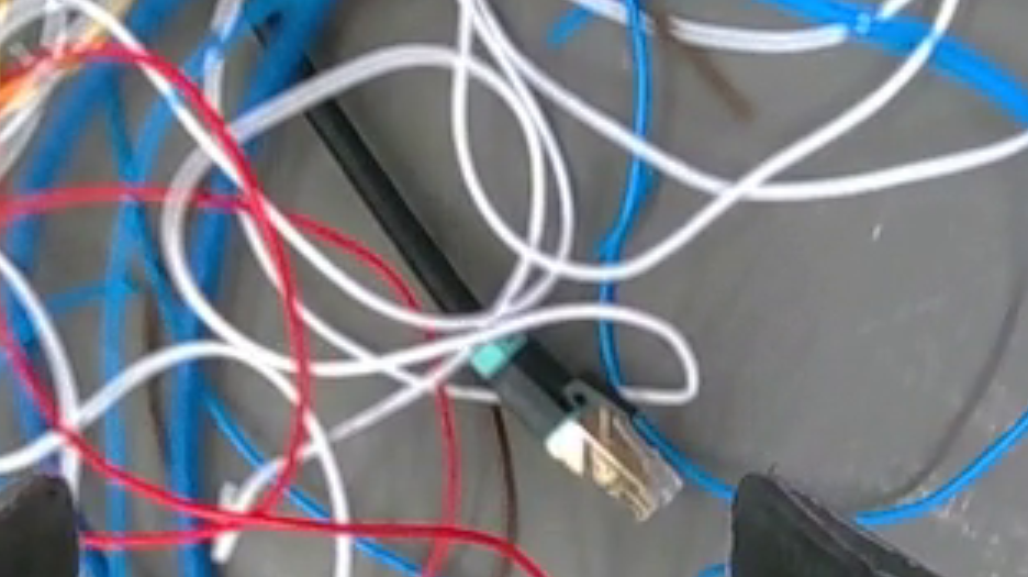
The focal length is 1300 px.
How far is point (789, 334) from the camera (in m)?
0.237
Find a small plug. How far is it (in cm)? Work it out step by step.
Pixel: (591, 443)
Opposite edges: (568, 419), (673, 494)
Size in pixels = √((673 − 568)² + (494 − 419)²) = 129 px
Actual size ≈ 2.4 cm
Distance from the camera = focal length × actual size ÷ size in pixels = 1300 × 2.4 ÷ 129 = 24.2 cm
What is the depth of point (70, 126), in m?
0.256
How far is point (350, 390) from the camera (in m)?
0.253
